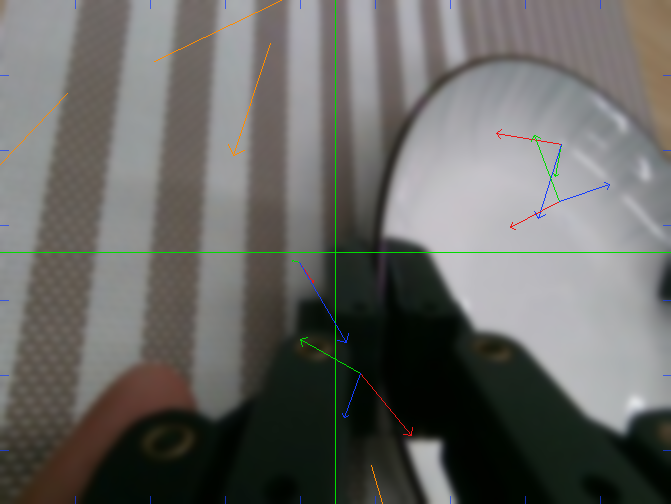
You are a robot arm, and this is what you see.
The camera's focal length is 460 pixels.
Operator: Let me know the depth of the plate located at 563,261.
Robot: 17.5 centimetres
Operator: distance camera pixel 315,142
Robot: 13.8 centimetres
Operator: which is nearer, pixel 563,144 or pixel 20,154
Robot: pixel 20,154
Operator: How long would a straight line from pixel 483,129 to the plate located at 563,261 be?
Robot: 6.1 centimetres
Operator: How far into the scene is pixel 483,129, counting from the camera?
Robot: 16.0 centimetres
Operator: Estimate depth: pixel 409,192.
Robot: 13.6 centimetres
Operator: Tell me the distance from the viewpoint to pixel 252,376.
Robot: 11.0 centimetres
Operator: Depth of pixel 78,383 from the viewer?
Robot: 9.3 centimetres
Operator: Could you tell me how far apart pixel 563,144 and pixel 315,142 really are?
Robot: 10.3 centimetres
